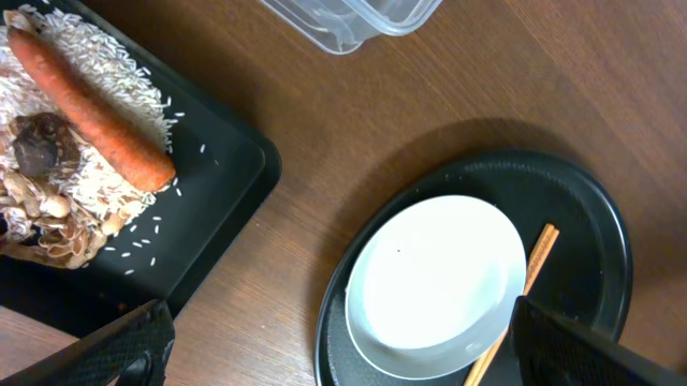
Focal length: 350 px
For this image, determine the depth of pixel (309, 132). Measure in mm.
287 mm.

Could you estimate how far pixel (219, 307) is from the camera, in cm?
29.9 cm.

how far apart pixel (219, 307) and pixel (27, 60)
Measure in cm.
21.7 cm.

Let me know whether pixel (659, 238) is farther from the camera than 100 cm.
No.

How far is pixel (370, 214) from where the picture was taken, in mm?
317 mm.

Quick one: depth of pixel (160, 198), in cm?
26.6 cm.

